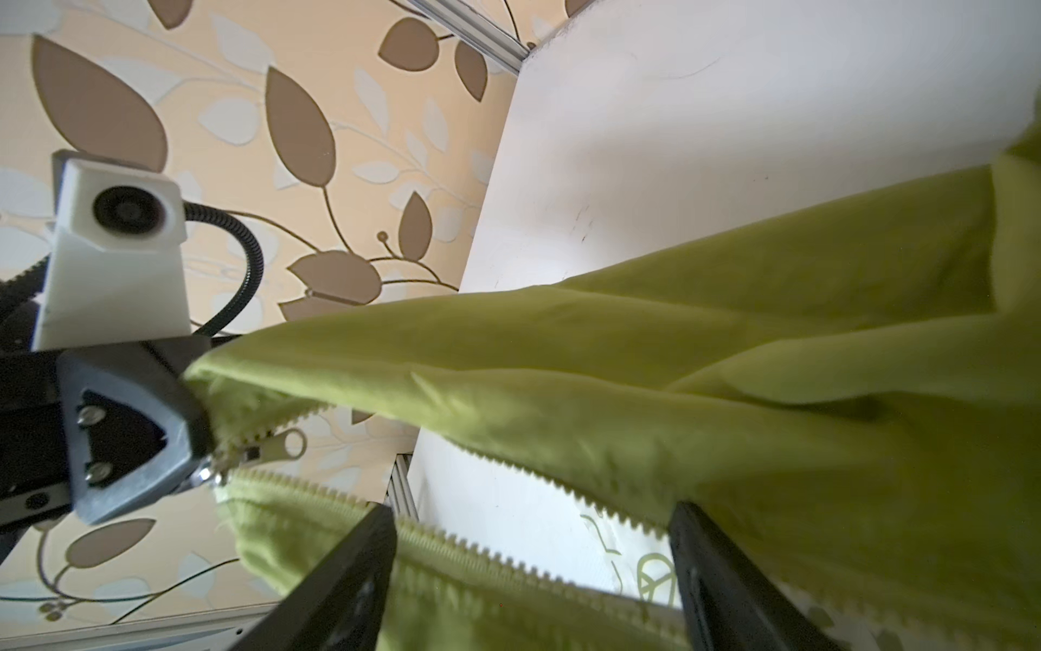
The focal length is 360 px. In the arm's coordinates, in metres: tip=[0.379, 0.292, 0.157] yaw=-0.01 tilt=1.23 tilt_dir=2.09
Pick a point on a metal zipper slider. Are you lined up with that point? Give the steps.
Metal zipper slider: at (269, 448)
Where the gripper would land, going straight down: (784, 521)
Offset right in the picture ≈ -0.093 m
Offset up in the picture ≈ 0.025 m
Picture right, in the arm's axes = (cos(yaw), sin(yaw)) = (cos(-0.01), sin(-0.01)) = (1.000, -0.010)
Picture up, in the arm's axes = (-sin(yaw), cos(yaw)) = (0.010, 1.000)
Move = offset right × picture right + offset up × picture up = -0.093 × (1.000, -0.010) + 0.025 × (0.010, 1.000) = (-0.093, 0.026) m
Target = tip + move = (0.379, 0.292) + (-0.093, 0.026) = (0.286, 0.318) m
Distance to move = √((-0.093)² + 0.026²) = 0.097 m
Lined up (within 0.02 m)? 0.097 ≥ 0.02, so no
